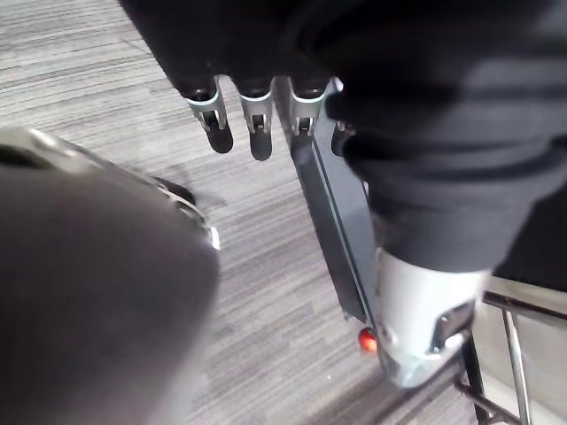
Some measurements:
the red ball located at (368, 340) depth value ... 0.699 m
